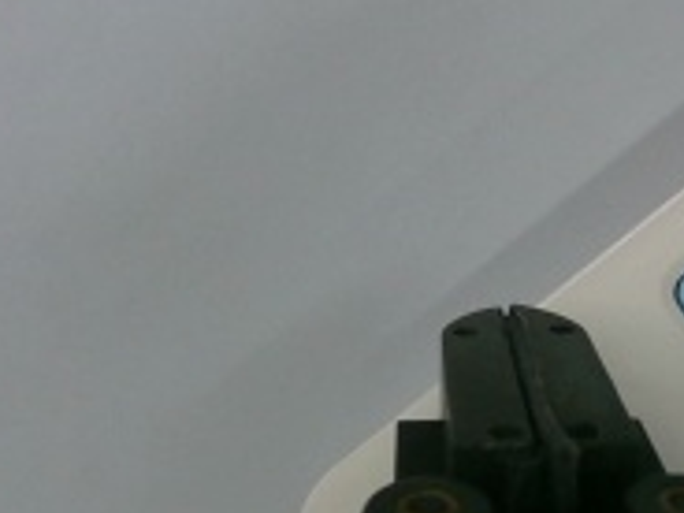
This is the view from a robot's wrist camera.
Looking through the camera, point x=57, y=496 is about 16.1 cm away.
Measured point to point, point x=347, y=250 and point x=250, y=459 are 4.3 cm apart.
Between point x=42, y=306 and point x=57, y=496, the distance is 3.9 cm.
